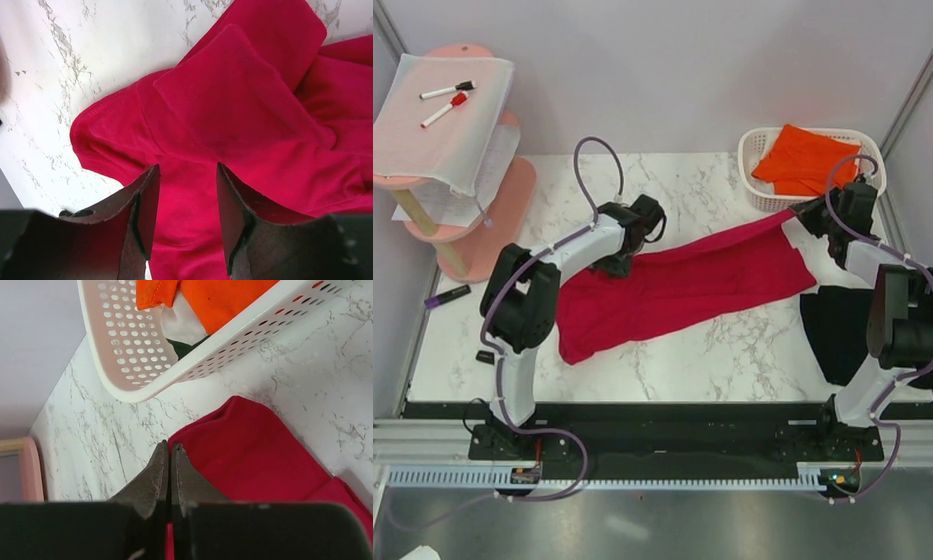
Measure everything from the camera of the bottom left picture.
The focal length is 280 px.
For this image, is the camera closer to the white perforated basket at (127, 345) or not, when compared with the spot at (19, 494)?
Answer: Yes
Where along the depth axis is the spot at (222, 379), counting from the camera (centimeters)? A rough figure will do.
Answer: 26 cm
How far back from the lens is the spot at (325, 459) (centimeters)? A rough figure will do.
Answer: 20 cm
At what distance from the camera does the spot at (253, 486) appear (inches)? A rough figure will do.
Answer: 9 in
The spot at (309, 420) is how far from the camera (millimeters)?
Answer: 207 mm
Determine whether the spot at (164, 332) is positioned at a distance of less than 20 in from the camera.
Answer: Yes
